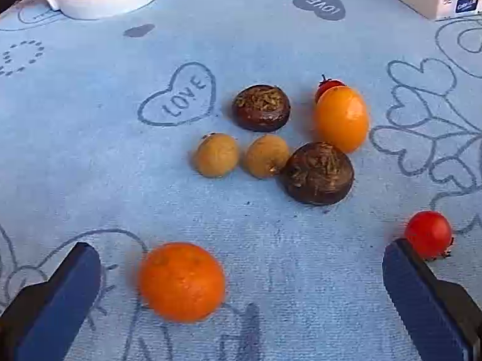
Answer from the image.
- need width of the dark fruit seen at column 316, row 175
(Unit: centimeters) Return JSON.
- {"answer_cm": 4.0}
- Which has the lower depth value, the red tomato seen at column 428, row 232 or the tangerine seen at column 180, row 280? Return JSON.
- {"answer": "tangerine"}
